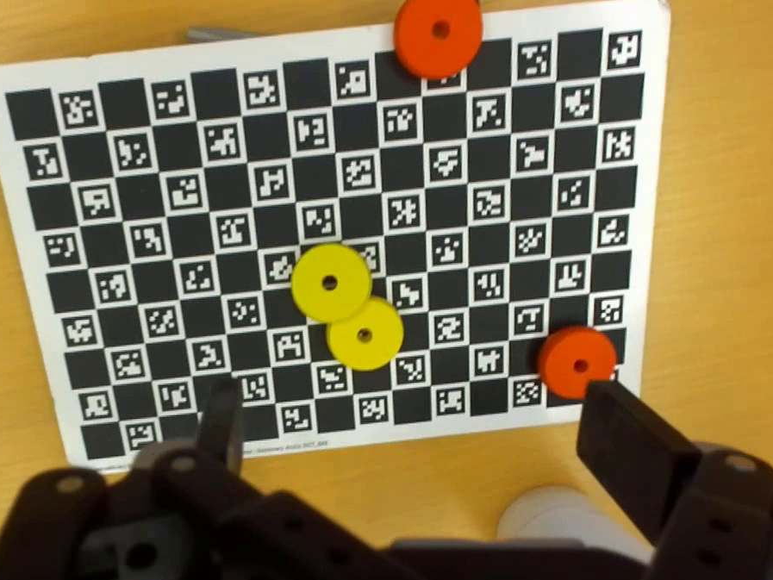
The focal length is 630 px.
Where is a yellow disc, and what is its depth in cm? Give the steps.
Pixel: (363, 337)
Endpoints: (336, 358), (399, 317)
Size in pixels = √((399 − 336)² + (358 − 317)²) = 75 px
Real size ≈ 3.6 cm
Depth = focal length × real size / size in pixels = 630 × 3.6 / 75 = 30.2 cm
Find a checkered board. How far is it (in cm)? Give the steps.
Pixel: (202, 158)
Endpoints: (23, 271), (654, 204)
Size in pixels = √((654 − 23)² + (271 − 204)²) = 635 px
Real size ≈ 29.9 cm
Depth = focal length × real size / size in pixels = 630 × 29.9 / 635 = 29.7 cm
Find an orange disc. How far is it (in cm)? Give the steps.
Pixel: (439, 24)
Endpoints: (395, 39), (481, 39)
Size in pixels = 481 − 395 = 86 px
Real size ≈ 3.6 cm
Depth = focal length × real size / size in pixels = 630 × 3.6 / 86 = 26.4 cm
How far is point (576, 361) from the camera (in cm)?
31.6
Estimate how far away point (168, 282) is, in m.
0.301
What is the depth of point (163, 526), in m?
0.112
